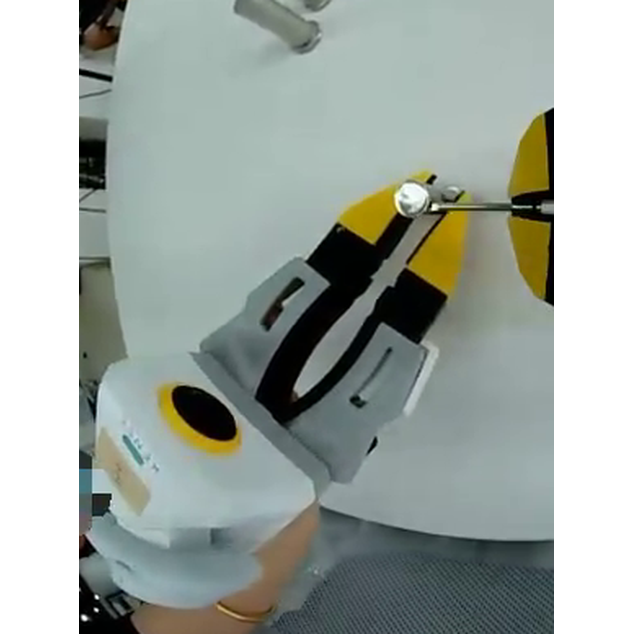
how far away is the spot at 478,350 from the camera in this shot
6.9 inches
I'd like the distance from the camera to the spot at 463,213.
5.0 inches
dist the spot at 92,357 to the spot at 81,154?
126.3 inches
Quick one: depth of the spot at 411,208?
4.5 inches
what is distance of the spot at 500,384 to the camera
6.8 inches
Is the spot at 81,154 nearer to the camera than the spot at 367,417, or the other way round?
the spot at 367,417
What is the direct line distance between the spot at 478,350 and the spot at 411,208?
4.0 inches
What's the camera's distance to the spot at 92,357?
122.4 inches
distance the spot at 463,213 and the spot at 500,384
4.1 inches
